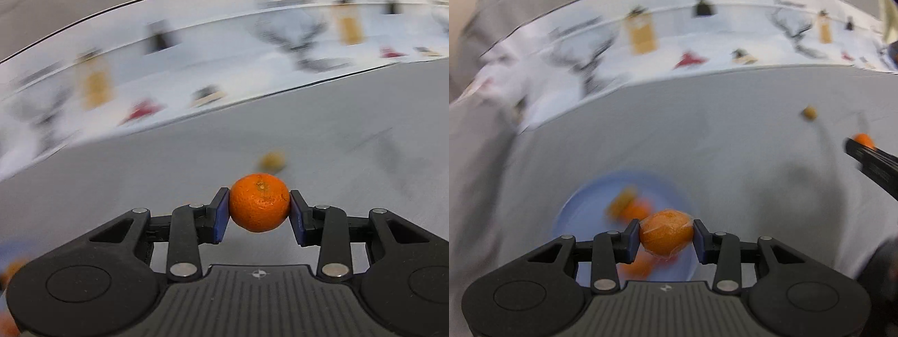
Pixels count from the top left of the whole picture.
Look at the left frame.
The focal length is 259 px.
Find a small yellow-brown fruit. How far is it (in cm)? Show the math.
Position in the image: (272, 160)
Endpoints: (259, 163), (284, 163)
Apparent size = 284 - 259 = 25 px
Real size: about 3.4 cm
Distance from the camera = focal length * real size / apparent size = 259 * 3.4 / 25 = 35.2 cm
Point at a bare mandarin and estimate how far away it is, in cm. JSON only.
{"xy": [259, 202], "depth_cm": 12.4}
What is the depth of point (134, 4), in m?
0.456
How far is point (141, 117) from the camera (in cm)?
47.7
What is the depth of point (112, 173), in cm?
35.0
